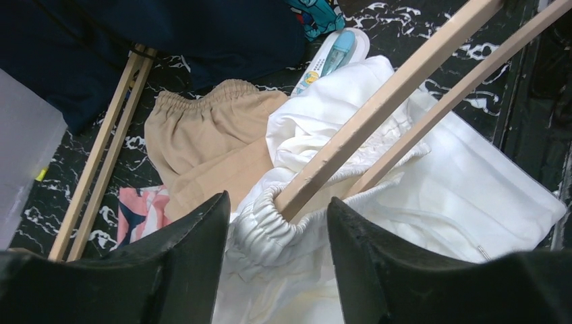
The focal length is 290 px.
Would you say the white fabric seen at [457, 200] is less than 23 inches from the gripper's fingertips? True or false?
True.
